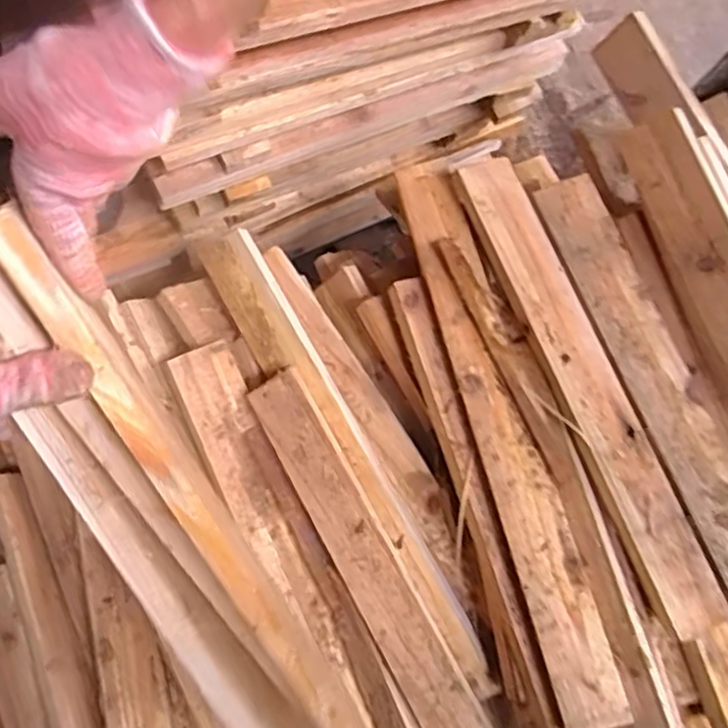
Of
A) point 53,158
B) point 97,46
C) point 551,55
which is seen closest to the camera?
point 97,46

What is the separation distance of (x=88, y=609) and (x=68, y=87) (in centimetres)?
50.9

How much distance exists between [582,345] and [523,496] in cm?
14.1

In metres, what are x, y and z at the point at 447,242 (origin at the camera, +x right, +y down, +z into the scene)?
(0.077, -0.115, 0.651)

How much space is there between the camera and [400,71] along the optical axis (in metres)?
0.68

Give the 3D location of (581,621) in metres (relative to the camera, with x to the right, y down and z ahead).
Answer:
(0.174, 0.206, 0.591)

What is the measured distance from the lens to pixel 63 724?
2.066 ft

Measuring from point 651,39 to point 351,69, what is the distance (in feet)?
0.88

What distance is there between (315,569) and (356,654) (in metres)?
0.08

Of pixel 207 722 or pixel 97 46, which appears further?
pixel 207 722

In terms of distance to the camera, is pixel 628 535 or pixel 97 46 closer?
pixel 97 46

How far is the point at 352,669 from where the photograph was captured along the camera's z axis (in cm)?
64.5

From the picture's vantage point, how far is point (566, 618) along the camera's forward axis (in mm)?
593

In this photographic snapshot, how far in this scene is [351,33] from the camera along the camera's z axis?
0.58m

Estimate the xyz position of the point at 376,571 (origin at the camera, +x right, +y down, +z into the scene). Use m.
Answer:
(0.010, 0.185, 0.645)

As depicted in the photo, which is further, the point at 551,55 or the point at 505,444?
the point at 551,55

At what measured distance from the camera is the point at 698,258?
60.6 centimetres

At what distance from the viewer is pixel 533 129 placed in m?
1.33

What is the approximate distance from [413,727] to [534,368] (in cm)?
33.6

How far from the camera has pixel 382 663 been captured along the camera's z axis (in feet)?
2.13

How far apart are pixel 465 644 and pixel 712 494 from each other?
0.25 metres

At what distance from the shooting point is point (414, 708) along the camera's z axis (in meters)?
0.65

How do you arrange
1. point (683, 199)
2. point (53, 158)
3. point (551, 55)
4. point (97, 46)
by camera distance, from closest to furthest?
point (97, 46) → point (53, 158) → point (683, 199) → point (551, 55)
